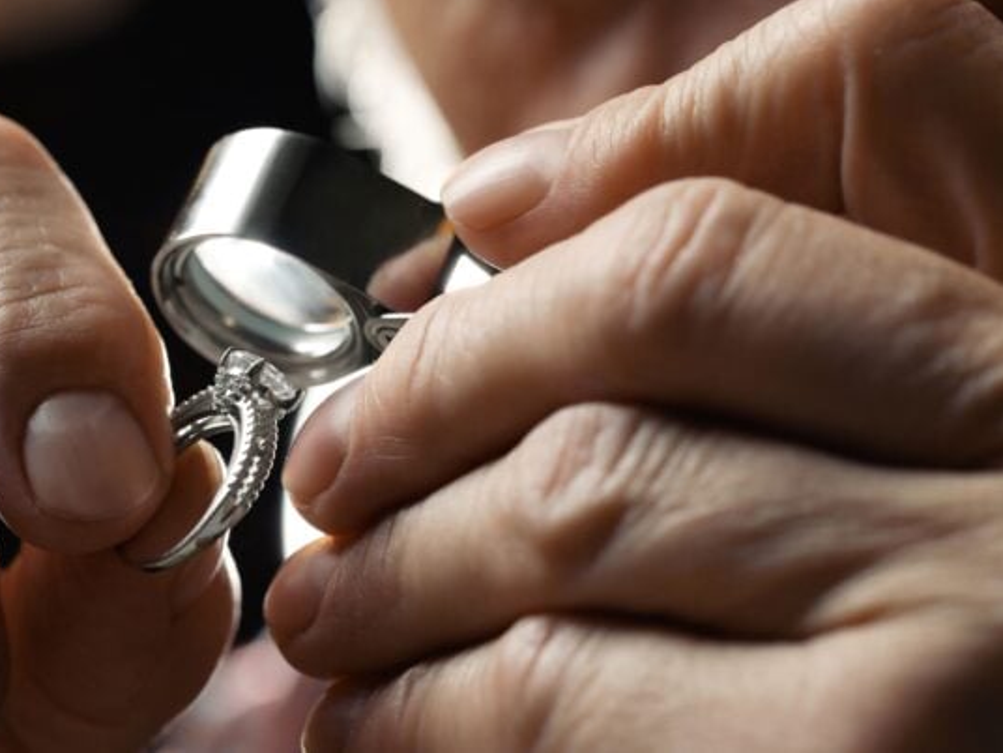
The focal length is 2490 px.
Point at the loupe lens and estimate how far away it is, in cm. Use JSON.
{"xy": [264, 300], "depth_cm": 27.9}
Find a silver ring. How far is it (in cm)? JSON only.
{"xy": [253, 442], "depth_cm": 25.3}
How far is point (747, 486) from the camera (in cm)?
22.2
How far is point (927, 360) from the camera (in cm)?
22.0
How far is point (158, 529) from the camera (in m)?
0.265
